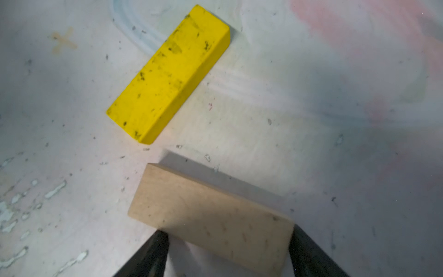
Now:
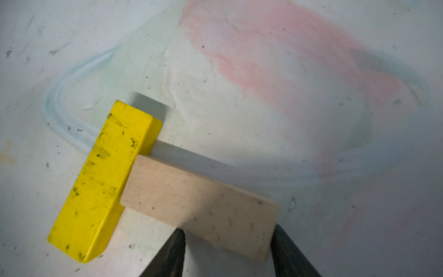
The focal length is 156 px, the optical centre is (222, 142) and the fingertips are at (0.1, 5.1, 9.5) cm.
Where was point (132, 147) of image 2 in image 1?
[205, 50]
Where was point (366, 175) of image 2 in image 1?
[414, 129]
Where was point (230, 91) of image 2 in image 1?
[297, 28]
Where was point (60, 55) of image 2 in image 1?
out of view
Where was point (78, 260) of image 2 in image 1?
[134, 137]
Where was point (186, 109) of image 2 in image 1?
[252, 35]
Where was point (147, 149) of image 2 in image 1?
[212, 61]
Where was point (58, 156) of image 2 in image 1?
[119, 51]
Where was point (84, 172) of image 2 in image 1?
[153, 61]
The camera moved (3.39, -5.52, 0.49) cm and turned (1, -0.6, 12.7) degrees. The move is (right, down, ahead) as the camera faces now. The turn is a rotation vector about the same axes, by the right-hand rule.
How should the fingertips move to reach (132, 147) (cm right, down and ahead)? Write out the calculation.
Match in image 1: (205, 50)
Lens distortion: small
With the camera's turn undone = (205, 50) rotated by (-1, 0.6, -12.7) degrees = (188, 59)
Parallax in y = 59 − 147 = -88 px
Pixels from centre = 59 − 142 = -83 px
Depth = (focal length × move down − pixels from centre × move ahead) / parallax = (156 × (-5.52) − (-83) × 0.49) / (-88) = (-861.12 − (-40.67)) / (-88) = -820.45 / (-88) = 9.3 cm
Right of the camera = (x − centre x) × depth / focal length = (132 − 222) × 9.3 / 156 = -5.4 cm
Down from the camera = (y − centre y) × depth / focal length = (147 − 142) × 9.3 / 156 = 0.3 cm
From the fingertips = (right, down, depth) − fingertips = (-5.4, 0.3, 9.3) − (0.1, 5.1, 9.5) = (-5.5, -4.8, -0.2) cm
Between the fingers? no
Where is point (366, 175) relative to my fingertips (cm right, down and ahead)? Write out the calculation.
Match in image 1: (414, 129)
Lens distortion: small
With the camera's turn undone = (414, 129) rotated by (-1, 0.6, -12.7) degrees = (410, 89)
Parallax in y = 89 − 175 = -86 px
Pixels from centre = 89 − 142 = -53 px
Depth = (focal length × move down − pixels from centre × move ahead) / parallax = (156 × (-5.52) − (-53) × 0.49) / (-86) = (-861.12 − (-25.97)) / (-86) = -835.15 / (-86) = 9.7 cm
Right of the camera ≈ 9.0 cm
Down from the camera ≈ 1.9 cm
From the fingertips = (right, down, depth) − fingertips = (9.0, 1.9, 9.7) − (0.1, 5.1, 9.5) = (8.9, -3.2, 0.2) cm
Between the fingers? no
